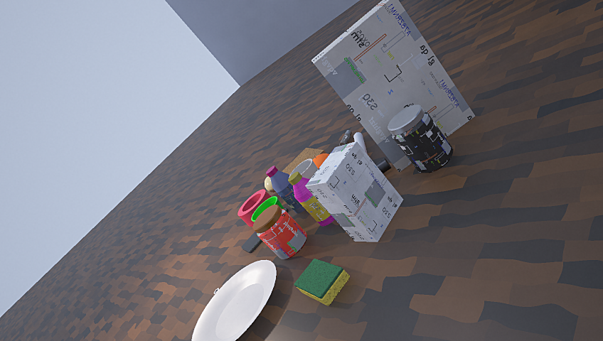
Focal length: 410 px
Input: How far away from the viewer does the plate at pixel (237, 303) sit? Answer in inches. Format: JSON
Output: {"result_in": 35.6}
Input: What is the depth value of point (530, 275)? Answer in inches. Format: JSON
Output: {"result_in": 18.7}
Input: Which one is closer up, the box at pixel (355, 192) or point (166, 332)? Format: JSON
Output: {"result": "box at pixel (355, 192)"}
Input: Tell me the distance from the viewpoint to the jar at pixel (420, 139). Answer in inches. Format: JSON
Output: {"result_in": 29.4}
